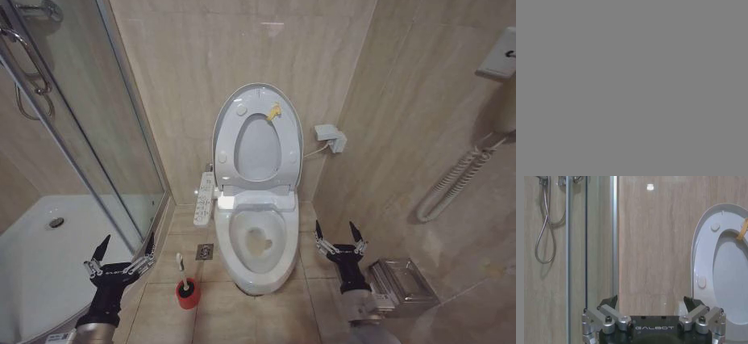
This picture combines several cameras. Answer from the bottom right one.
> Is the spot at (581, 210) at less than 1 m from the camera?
Yes.
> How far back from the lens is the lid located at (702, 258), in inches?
About 22.6 in from the camera.
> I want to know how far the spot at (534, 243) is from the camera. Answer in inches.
About 40.4 in.
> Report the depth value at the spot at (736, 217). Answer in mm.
It's roughly 601 mm from the lens.
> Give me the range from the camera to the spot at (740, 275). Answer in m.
About 0.565 m from the camera.
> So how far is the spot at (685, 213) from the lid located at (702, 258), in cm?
My estimate is 37.6 cm.
